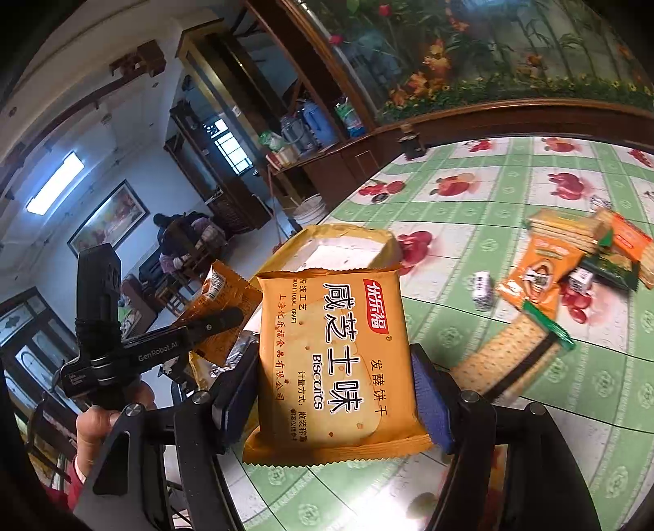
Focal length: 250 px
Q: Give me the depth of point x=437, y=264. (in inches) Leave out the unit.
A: 10.7
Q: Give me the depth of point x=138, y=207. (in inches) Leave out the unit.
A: 144.5
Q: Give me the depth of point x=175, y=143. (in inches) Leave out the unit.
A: 137.8
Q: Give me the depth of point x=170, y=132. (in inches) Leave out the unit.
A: 128.2
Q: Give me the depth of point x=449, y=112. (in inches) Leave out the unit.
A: 35.9
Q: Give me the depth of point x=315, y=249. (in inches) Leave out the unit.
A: 17.1
